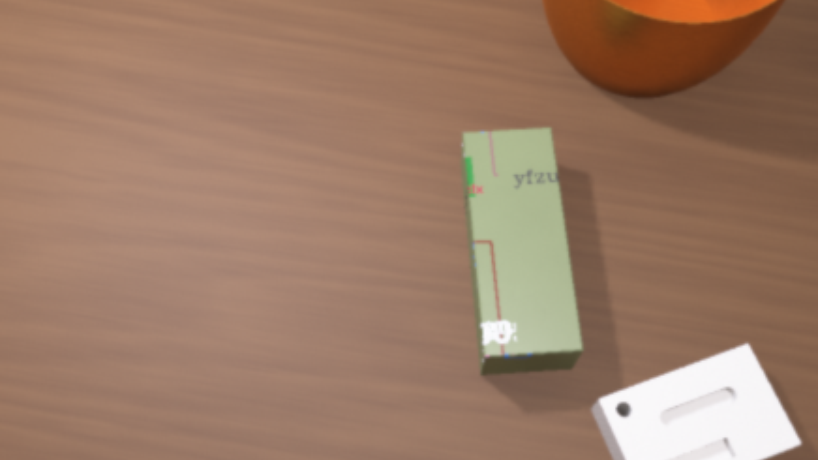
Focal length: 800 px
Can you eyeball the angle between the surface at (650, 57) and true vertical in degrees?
5

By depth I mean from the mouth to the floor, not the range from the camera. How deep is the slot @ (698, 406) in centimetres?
0.8

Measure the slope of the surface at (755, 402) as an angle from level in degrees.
0

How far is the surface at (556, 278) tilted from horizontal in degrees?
0

